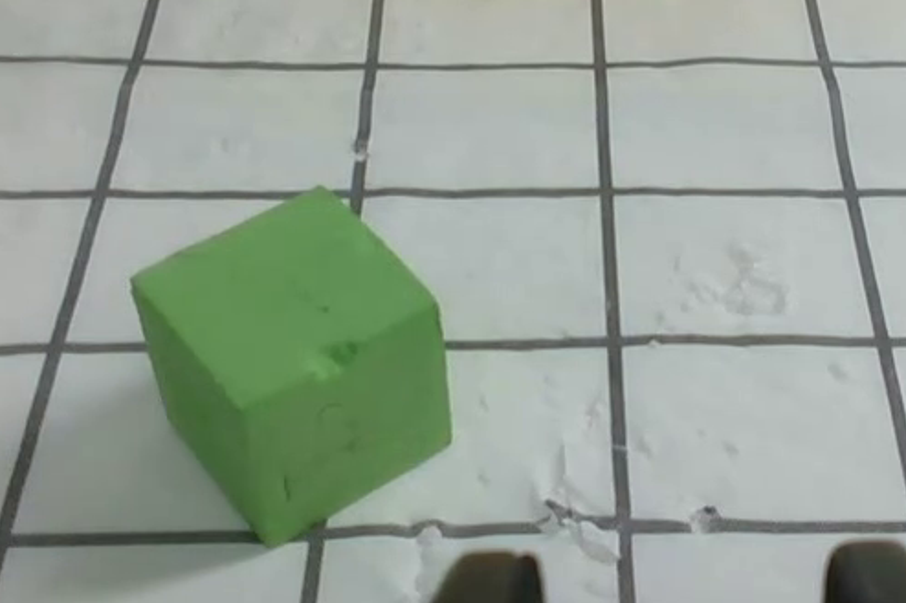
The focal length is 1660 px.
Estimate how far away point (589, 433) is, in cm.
27.8
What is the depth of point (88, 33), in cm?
35.5
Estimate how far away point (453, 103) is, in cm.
34.2
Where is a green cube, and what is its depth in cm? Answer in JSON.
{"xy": [288, 314], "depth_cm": 24.6}
